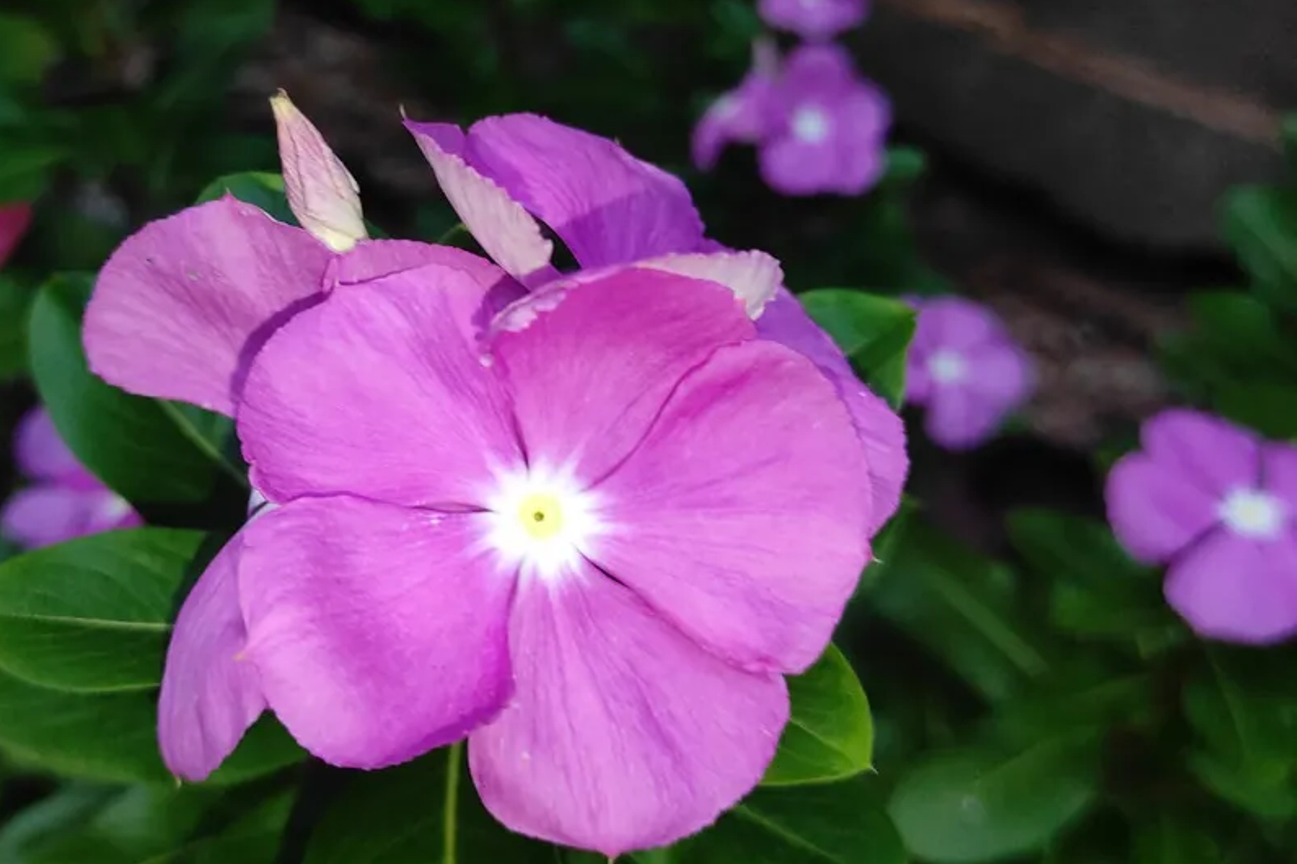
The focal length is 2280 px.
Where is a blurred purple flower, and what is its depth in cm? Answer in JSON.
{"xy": [823, 126], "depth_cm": 54.0}
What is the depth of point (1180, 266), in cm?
67.2
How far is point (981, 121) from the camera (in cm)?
67.1
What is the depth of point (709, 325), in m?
0.286
